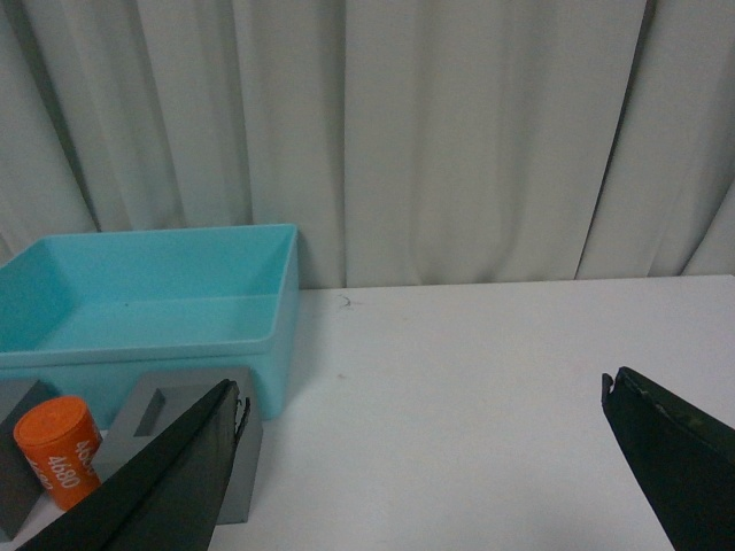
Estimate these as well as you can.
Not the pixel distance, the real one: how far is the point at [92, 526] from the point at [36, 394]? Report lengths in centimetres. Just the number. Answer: 39.5
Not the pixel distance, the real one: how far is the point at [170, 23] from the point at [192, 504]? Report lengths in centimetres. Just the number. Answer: 48.9
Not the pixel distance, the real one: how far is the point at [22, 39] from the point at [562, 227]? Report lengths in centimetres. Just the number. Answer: 64.7
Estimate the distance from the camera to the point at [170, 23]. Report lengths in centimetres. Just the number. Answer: 43.9
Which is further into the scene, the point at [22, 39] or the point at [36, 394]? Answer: point at [22, 39]
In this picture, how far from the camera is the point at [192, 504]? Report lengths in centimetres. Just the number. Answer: 7.9
